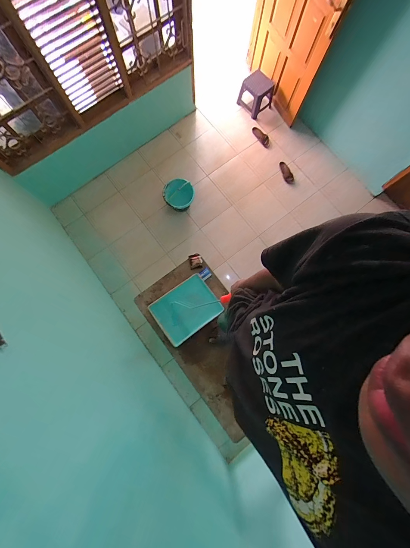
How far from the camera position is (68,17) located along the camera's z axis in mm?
1865

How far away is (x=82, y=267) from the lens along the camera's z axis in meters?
2.112

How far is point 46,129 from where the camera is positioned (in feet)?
6.036

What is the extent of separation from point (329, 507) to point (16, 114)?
254.0cm

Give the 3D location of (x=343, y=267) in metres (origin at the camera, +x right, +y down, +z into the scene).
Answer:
(0.182, -0.009, 0.322)

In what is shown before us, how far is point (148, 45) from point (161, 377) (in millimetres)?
2665

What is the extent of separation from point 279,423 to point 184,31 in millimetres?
2756

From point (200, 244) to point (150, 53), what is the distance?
1627mm

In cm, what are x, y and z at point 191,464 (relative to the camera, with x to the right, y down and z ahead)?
(-8.0, 115.6, 148.3)

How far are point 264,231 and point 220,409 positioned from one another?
1.662 metres

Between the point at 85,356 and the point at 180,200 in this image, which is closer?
the point at 85,356

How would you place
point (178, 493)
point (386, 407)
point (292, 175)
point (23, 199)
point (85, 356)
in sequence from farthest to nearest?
point (292, 175) > point (23, 199) > point (85, 356) > point (178, 493) > point (386, 407)

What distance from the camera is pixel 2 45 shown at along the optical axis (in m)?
1.391

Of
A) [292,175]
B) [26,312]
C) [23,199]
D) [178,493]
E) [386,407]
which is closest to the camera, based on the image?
[386,407]

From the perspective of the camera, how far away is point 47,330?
56.57 inches

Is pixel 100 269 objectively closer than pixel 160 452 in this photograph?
No

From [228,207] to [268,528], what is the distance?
2298 millimetres

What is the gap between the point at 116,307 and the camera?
2.183 m

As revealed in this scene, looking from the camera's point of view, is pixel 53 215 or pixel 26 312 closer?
pixel 26 312

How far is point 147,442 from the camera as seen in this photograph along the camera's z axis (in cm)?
137.4

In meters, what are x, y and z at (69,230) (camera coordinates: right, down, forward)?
(-1.246, -0.401, 2.240)

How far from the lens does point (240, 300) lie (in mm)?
627
